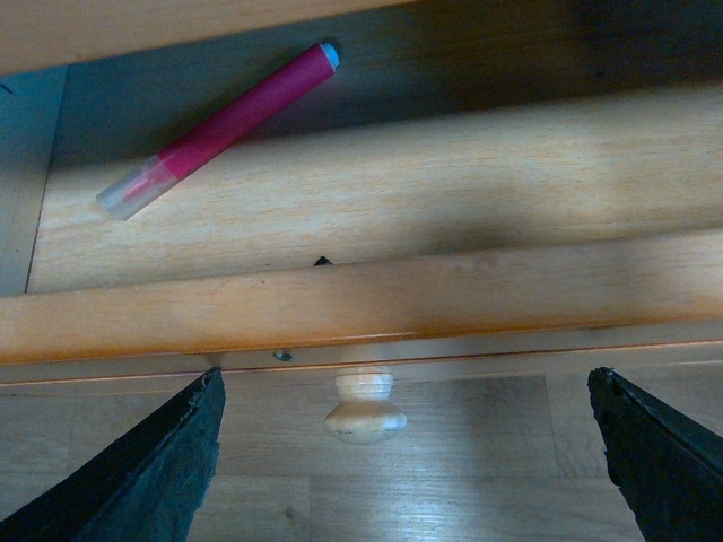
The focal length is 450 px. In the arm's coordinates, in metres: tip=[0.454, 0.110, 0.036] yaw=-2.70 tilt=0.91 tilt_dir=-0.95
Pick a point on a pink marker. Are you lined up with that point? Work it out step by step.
Pink marker: pixel (219, 125)
Where the gripper would land if it went straight down: (397, 377)
Offset right in the picture ≈ -0.089 m
Offset up in the picture ≈ 0.125 m
Picture right, in the arm's axes = (cos(yaw), sin(yaw)) = (cos(-2.70), sin(-2.70)) = (-0.904, -0.427)
Picture up, in the arm's axes = (-sin(yaw), cos(yaw)) = (0.427, -0.904)
Move = offset right × picture right + offset up × picture up = -0.089 × (-0.904, -0.427) + 0.125 × (0.427, -0.904) = (0.134, -0.075) m
Target = tip + move = (0.454, 0.110) + (0.134, -0.075) = (0.588, 0.035) m
Distance to move = √(0.134² + (-0.075)²) = 0.154 m
Lined up (within 0.02 m)? 0.154 ≥ 0.02, so no
